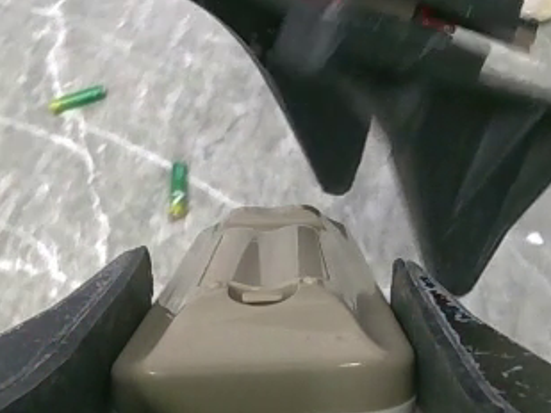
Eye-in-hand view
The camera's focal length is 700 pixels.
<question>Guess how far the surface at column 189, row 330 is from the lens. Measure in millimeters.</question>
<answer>112 millimeters</answer>
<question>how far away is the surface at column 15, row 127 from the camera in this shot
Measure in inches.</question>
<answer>22.1 inches</answer>
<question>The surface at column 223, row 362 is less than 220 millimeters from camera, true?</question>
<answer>Yes</answer>
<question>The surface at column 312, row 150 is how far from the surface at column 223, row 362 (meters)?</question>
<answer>0.197 meters</answer>
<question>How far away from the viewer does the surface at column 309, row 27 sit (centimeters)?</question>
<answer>16.6 centimeters</answer>
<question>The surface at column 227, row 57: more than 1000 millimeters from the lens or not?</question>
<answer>No</answer>
